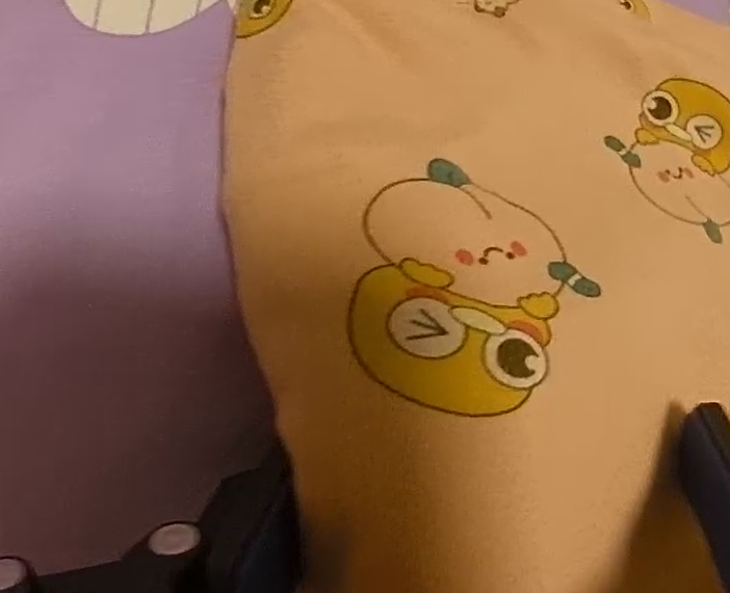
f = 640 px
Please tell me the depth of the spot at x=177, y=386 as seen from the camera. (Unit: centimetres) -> approximately 11.7 centimetres
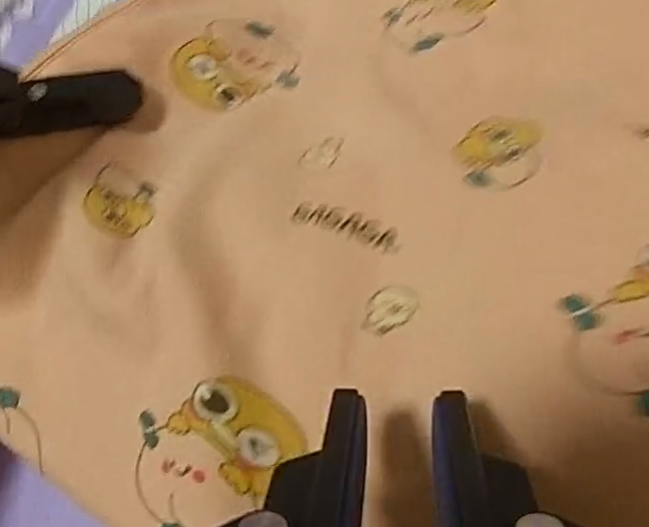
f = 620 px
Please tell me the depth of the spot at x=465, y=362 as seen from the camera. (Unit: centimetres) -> approximately 12.9 centimetres
